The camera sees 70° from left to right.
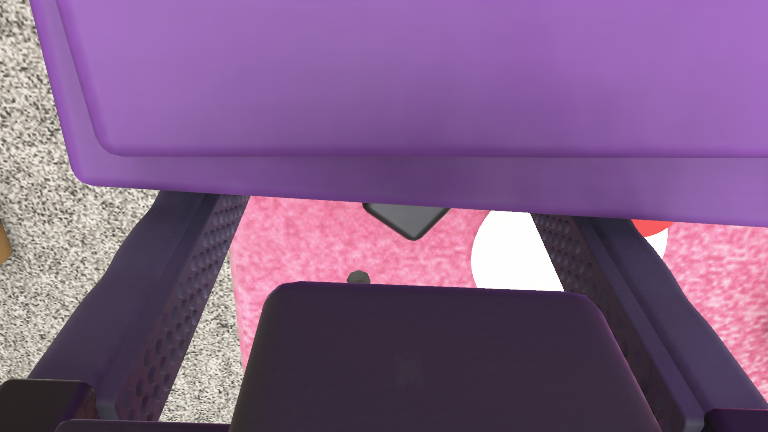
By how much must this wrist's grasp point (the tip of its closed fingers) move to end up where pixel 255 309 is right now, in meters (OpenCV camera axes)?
(-0.066, 0.064, 0.107)

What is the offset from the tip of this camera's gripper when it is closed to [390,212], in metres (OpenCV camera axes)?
(0.000, 0.016, 0.043)

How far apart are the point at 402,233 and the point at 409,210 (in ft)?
0.037

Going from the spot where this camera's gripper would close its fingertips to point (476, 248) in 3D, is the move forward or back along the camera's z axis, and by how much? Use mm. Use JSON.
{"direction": "forward", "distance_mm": 87}

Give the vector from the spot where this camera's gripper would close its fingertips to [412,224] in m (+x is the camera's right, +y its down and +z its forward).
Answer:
(0.009, 0.021, 0.046)

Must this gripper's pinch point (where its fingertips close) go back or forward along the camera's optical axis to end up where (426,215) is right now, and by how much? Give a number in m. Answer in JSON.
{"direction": "forward", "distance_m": 0.044}

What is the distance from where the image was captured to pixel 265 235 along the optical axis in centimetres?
25.2

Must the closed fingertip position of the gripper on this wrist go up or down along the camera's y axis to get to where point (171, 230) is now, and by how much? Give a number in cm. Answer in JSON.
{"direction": "down", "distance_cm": 2.0}

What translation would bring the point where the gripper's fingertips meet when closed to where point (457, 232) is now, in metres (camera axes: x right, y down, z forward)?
(0.031, 0.025, 0.084)

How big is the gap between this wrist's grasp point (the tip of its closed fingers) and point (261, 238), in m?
0.107

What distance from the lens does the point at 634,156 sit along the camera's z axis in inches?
3.54

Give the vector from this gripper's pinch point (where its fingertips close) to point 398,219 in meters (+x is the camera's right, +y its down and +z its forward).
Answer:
(0.003, 0.019, 0.044)

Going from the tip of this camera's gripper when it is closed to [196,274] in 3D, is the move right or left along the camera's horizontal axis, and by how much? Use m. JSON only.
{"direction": "left", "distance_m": 0.040}

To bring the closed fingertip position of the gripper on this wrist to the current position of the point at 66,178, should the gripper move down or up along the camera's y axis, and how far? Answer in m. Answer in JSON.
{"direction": "up", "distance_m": 0.056}

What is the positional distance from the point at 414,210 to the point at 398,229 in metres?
0.011

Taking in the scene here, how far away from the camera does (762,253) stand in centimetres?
25.9

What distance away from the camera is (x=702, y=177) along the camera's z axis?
10.5 centimetres

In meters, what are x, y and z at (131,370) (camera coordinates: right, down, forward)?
(-0.038, 0.023, 0.082)

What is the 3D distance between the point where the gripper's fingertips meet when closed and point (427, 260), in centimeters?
10.2

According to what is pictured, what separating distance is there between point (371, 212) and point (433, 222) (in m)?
0.024
